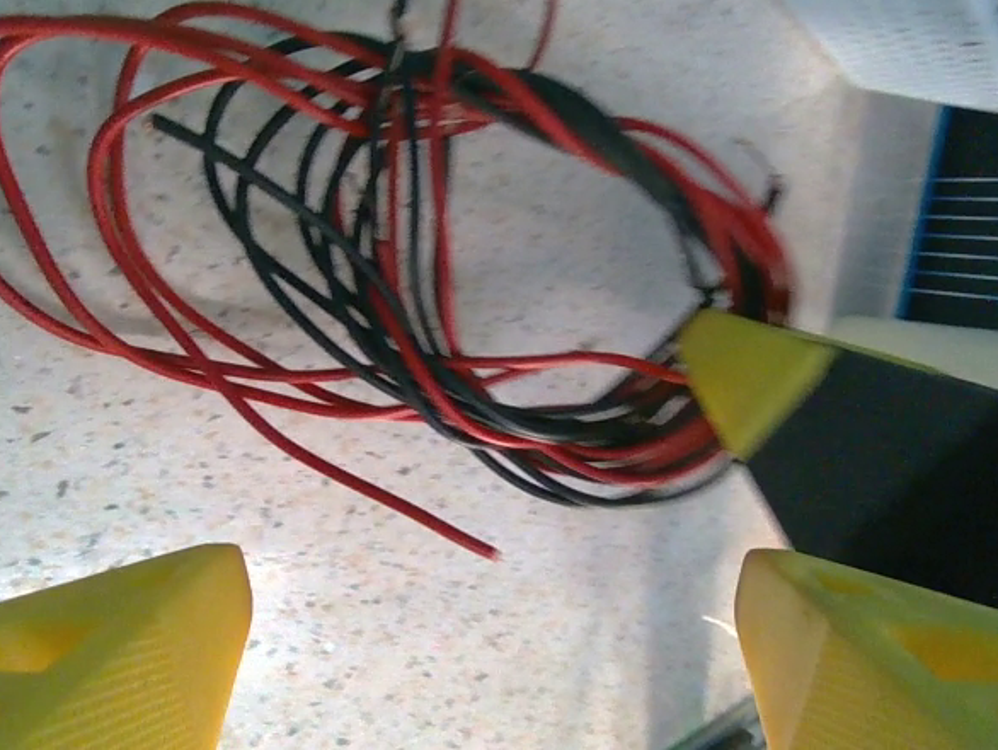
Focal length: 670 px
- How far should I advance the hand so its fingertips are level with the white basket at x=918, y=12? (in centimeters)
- Still 26.1 cm.
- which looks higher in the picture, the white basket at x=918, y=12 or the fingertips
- The white basket at x=918, y=12 is higher in the picture.
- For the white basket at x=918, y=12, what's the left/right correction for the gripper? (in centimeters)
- Looks like 18.7 cm right.
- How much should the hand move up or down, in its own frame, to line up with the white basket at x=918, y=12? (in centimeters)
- 7.0 cm up relative to the gripper axis.
